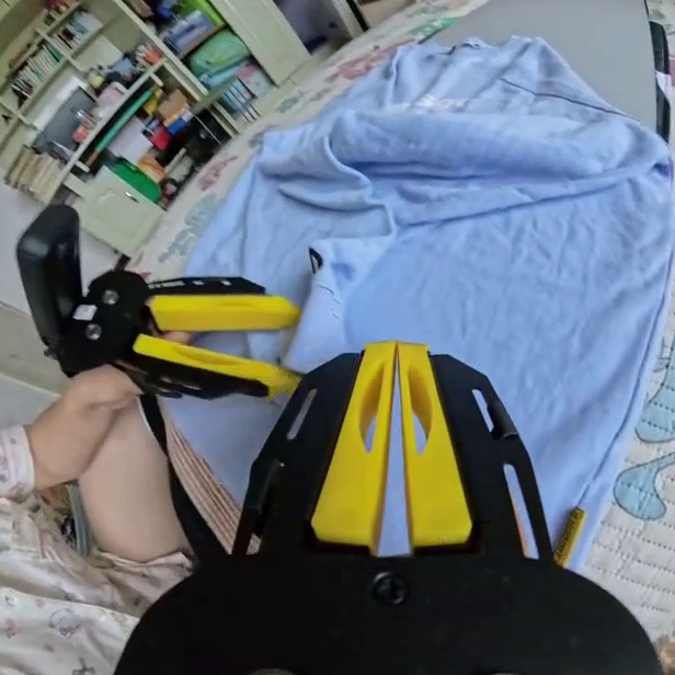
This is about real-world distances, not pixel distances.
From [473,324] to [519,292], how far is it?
67 mm

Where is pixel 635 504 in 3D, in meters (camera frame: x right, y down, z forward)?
(0.304, 0.176, 0.193)

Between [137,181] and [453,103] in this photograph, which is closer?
[453,103]

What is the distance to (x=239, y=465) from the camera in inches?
17.76

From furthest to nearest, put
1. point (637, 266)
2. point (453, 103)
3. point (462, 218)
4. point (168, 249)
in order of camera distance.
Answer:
point (168, 249) → point (453, 103) → point (462, 218) → point (637, 266)

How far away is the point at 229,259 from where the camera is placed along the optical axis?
2.167 ft

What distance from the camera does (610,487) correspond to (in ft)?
0.708

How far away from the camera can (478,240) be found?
14.19 inches

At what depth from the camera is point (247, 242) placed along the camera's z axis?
640 millimetres

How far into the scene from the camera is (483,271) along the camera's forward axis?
34.4 centimetres

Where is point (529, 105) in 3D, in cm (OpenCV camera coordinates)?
(34.8, -46.4, 43.0)

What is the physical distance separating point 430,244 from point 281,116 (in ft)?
3.630

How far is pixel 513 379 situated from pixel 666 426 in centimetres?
19.6

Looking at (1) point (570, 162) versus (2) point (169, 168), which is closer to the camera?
(1) point (570, 162)

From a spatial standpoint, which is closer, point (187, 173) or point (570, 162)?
point (570, 162)

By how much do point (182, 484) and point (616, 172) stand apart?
36.05 inches

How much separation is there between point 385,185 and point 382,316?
9.21 inches

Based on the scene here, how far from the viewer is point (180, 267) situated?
917mm

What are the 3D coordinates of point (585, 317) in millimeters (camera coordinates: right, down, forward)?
(258, -25, 257)

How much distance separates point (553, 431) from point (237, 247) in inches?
26.32

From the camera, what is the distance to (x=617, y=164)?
27.8cm

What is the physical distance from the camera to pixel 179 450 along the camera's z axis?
0.598m

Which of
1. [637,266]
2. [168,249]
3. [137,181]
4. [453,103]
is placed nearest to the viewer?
[637,266]
